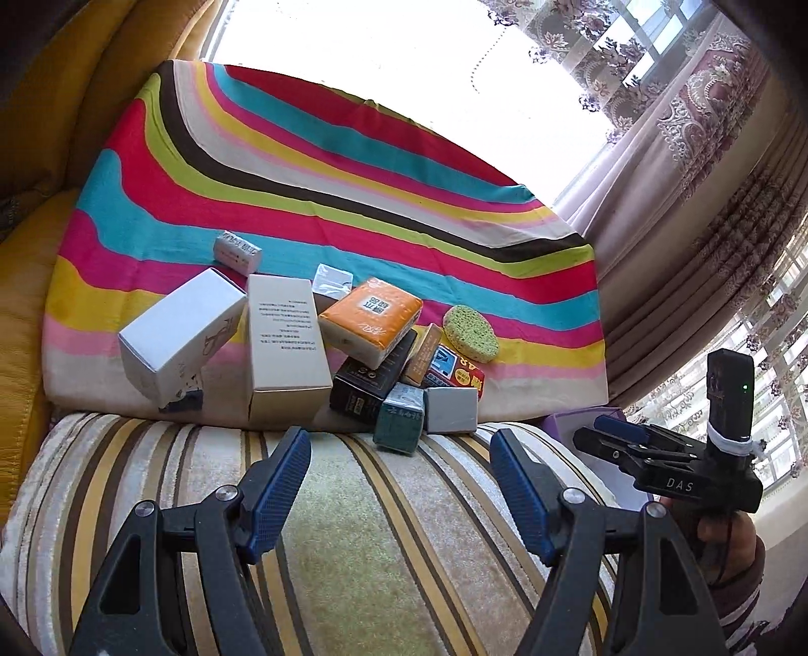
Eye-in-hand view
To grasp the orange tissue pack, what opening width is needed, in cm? Close to 5.1 centimeters.
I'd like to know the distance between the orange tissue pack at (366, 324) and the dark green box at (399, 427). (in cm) Just about 7.1 centimeters.
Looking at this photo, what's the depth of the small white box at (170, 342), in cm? Somewhere near 12.7 centimeters.
